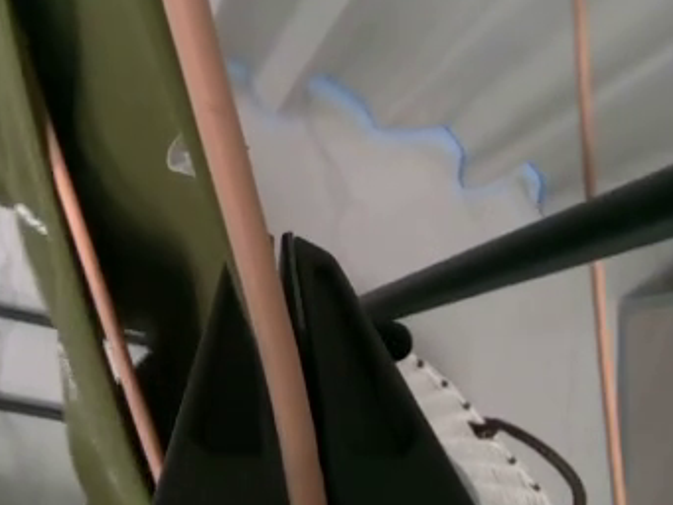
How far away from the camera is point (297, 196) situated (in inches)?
48.11

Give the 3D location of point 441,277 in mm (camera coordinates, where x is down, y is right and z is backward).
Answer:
(12, 48, -321)

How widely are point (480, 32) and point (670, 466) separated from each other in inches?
33.91

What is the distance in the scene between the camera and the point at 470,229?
1361 millimetres

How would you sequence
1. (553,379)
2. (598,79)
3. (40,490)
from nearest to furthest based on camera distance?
(40,490)
(598,79)
(553,379)

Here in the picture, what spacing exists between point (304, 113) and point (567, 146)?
0.50 meters

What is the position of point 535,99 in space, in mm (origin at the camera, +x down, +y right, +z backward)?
(-259, 330, -1169)

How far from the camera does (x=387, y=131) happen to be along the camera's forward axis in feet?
4.38

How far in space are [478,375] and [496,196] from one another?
0.38m

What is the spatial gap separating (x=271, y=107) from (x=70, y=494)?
756mm

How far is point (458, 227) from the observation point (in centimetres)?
135.0

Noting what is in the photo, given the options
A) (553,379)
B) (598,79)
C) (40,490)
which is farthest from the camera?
(553,379)

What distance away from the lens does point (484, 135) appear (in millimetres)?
1295

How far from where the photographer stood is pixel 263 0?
0.96 meters

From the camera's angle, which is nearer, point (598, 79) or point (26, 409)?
point (26, 409)

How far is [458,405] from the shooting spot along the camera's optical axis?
2.442 feet

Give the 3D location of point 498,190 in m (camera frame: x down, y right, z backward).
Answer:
(-0.129, 0.327, -1.415)

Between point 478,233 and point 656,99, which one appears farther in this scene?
point 478,233

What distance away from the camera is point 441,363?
4.136 ft

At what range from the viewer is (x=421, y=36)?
42.46 inches

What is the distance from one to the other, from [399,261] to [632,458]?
599mm

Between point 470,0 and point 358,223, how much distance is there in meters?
0.44

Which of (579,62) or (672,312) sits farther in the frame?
(672,312)
